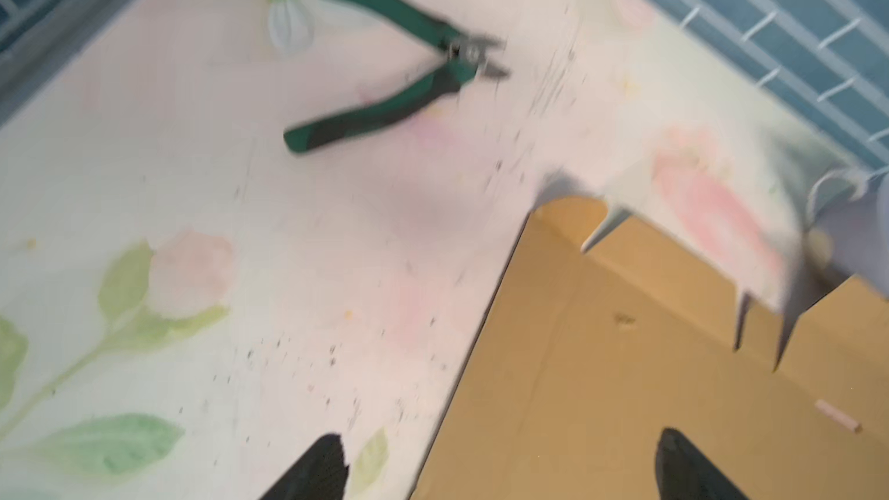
Input: Tell me how far the end effector's fingertips are from the cardboard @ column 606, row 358.
(A) 21.4 centimetres
(B) 37.9 centimetres
Output: A
